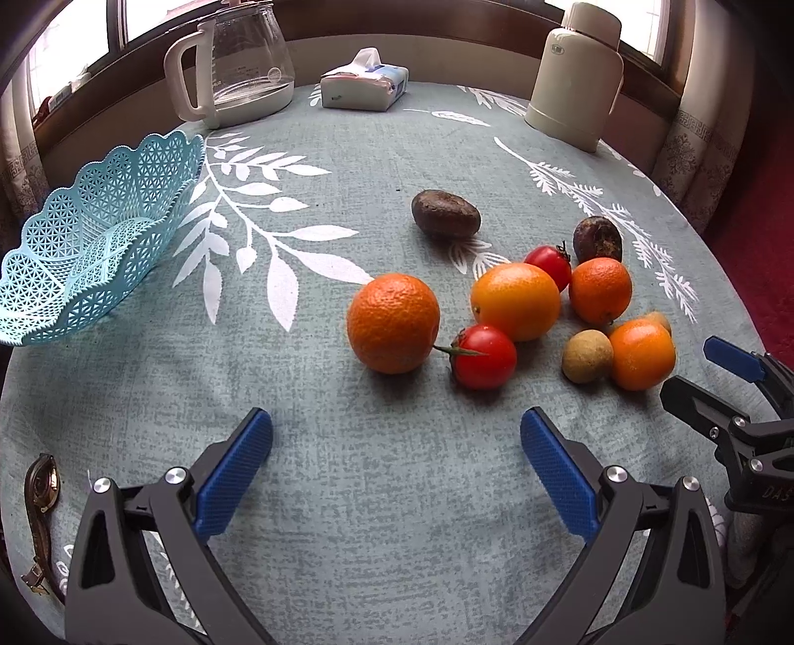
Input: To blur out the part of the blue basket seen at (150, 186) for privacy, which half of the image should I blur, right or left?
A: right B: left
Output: B
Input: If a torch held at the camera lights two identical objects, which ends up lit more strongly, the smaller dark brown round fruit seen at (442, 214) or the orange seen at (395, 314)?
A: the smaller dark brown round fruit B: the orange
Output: B
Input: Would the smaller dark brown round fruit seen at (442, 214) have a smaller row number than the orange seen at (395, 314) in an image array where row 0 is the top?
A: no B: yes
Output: B
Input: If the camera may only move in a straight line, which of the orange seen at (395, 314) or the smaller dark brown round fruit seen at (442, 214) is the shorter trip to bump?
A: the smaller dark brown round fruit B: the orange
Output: B
